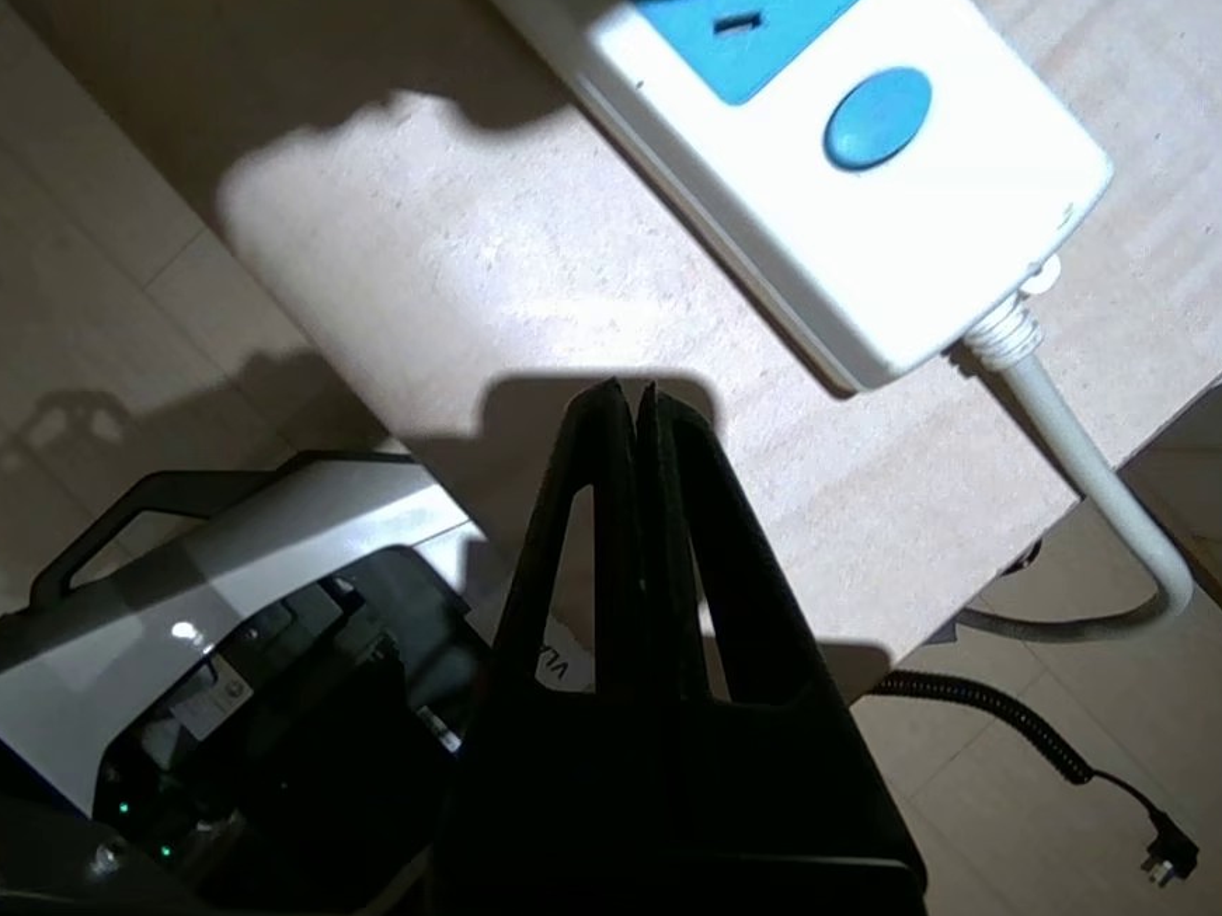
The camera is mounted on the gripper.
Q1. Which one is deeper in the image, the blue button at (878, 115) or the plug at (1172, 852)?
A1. The plug.

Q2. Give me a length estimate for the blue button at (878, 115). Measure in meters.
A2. About 0.022 meters.

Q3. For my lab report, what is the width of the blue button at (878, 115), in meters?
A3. About 0.013 meters.

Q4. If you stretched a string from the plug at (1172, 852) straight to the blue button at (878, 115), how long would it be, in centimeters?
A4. About 116.1 centimeters.

